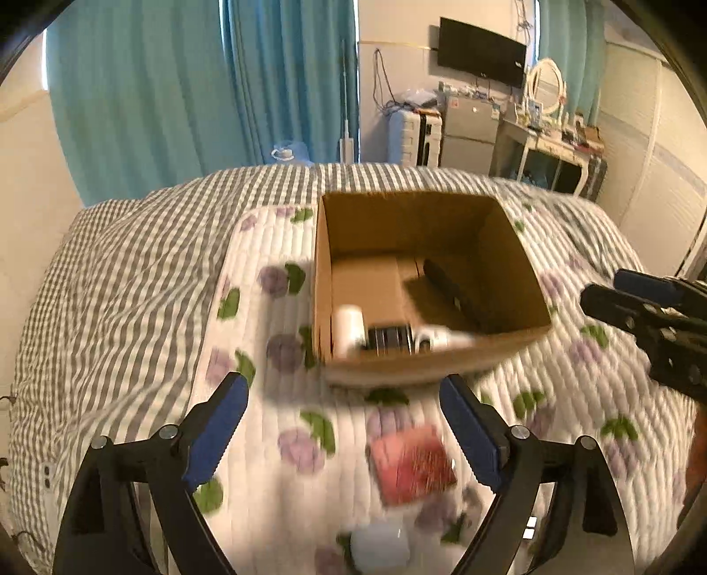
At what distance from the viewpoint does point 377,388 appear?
278 millimetres

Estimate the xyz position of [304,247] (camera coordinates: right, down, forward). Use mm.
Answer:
(-55, -80, 381)

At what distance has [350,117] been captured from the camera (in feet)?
5.701

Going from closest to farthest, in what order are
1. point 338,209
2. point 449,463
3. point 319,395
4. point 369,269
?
point 449,463 → point 319,395 → point 338,209 → point 369,269

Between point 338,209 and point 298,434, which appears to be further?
point 338,209

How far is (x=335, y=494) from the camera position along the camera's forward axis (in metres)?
0.194

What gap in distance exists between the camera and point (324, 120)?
5.783 feet

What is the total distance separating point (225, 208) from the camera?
1.313 feet

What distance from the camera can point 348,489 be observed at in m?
0.200

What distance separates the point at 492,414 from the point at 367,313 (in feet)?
0.814

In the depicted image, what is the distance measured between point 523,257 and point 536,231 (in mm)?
185

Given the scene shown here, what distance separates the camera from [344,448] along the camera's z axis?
0.226 m

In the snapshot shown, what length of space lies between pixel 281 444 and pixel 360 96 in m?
2.141

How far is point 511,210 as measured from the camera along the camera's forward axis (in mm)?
402

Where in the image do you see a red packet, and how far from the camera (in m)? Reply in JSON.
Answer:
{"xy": [413, 464], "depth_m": 0.208}

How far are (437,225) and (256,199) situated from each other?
0.989 feet

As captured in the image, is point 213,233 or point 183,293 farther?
point 213,233

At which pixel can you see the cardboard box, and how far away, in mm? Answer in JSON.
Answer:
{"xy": [423, 367], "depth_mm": 219}

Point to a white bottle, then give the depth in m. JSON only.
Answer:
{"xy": [348, 330], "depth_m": 0.282}

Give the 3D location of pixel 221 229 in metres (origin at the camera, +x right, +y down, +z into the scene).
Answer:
(-0.179, -0.108, 0.362)
